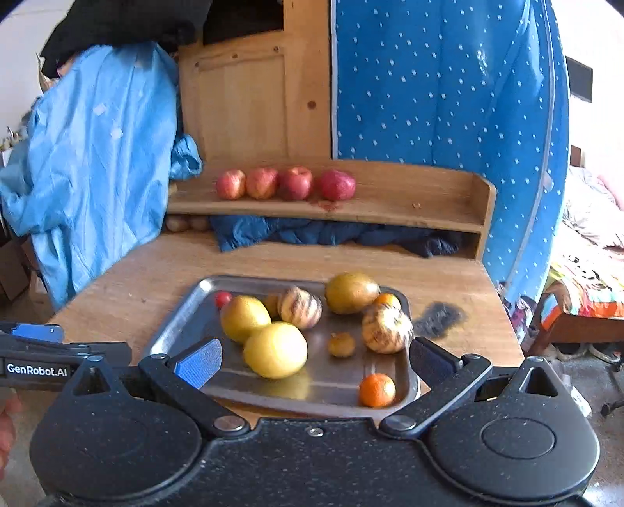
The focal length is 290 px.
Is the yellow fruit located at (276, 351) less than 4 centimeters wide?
No.
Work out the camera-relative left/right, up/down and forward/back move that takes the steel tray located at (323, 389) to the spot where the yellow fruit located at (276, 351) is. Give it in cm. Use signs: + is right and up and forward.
(-5, +4, -1)
